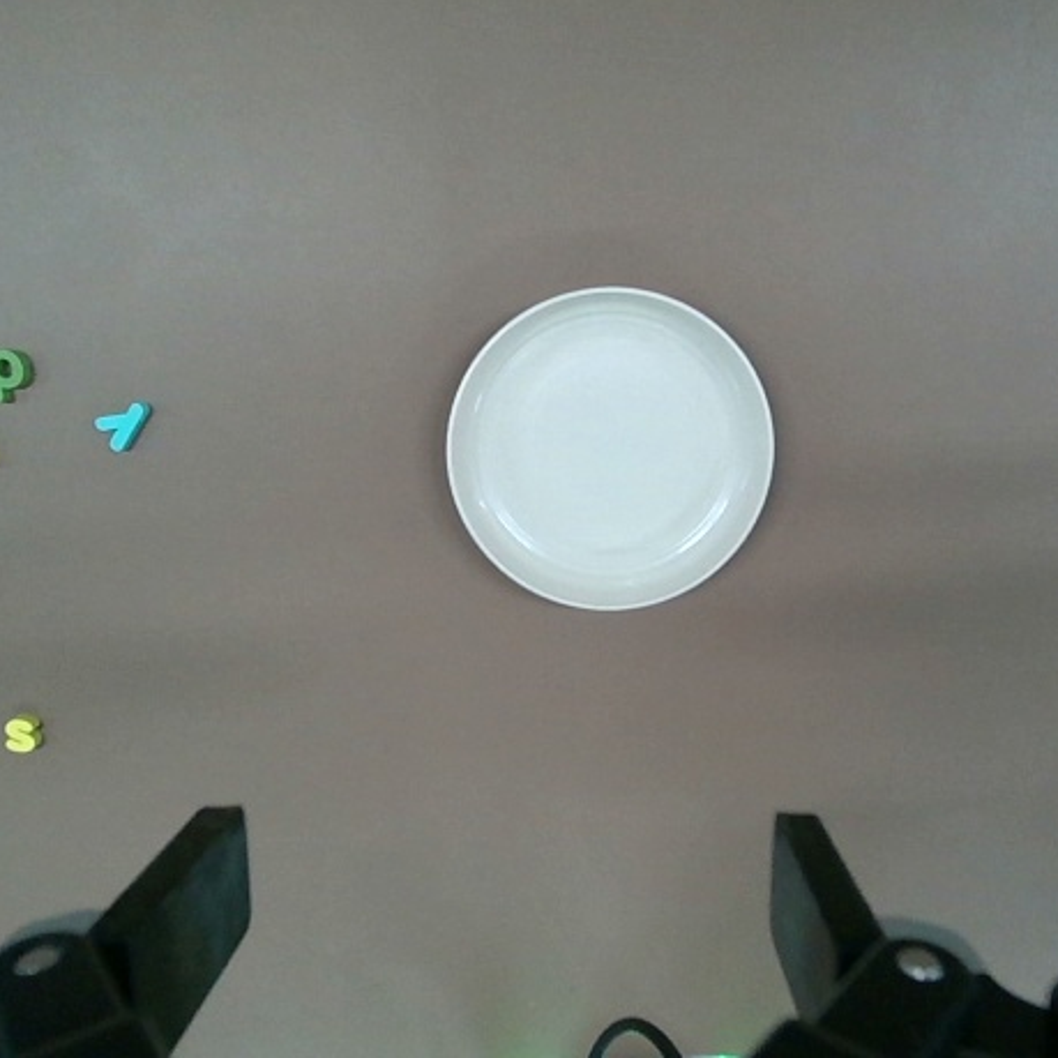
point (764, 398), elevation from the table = 22 mm
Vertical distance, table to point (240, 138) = 0 mm
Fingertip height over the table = 414 mm
